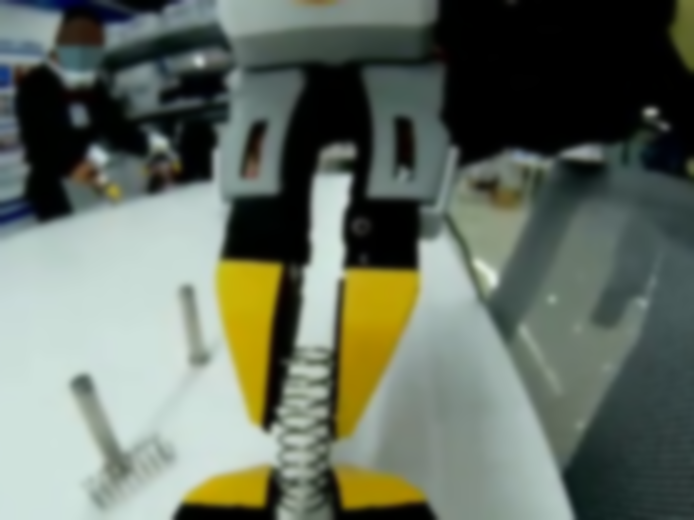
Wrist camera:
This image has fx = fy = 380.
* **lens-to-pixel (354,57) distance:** 12.5 cm
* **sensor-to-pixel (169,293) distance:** 37.1 cm
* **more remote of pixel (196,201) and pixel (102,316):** Pixel (196,201)
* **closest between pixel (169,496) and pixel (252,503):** Pixel (252,503)
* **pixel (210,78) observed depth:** 279.6 cm
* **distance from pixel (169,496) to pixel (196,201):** 96.7 cm
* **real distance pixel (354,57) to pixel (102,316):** 33.6 cm
